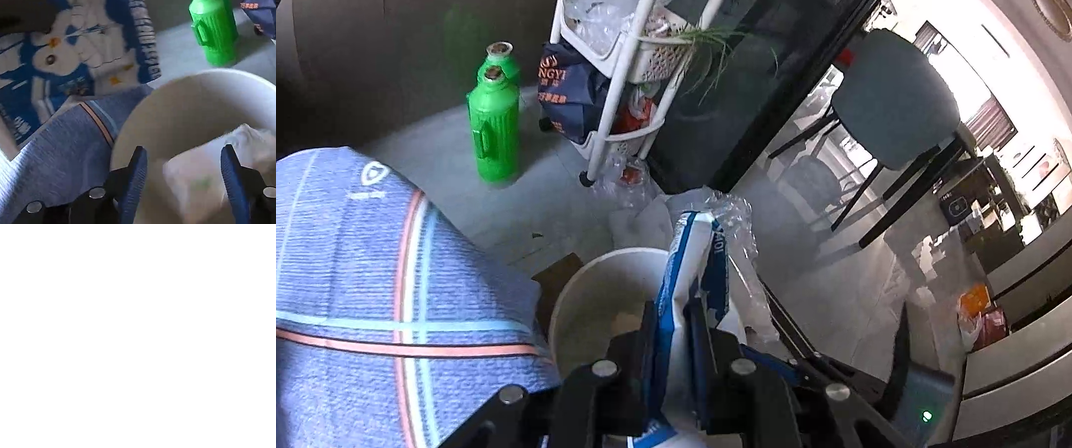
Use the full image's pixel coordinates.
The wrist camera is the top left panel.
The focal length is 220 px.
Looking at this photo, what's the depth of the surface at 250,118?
25.3 cm or so.
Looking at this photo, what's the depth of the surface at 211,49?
78.9 cm or so.
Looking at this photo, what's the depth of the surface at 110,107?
24.0 cm or so.
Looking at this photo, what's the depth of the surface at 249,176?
8.2 cm or so.
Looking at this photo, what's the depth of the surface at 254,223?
6.0 cm or so.
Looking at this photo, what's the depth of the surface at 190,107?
27.9 cm or so.
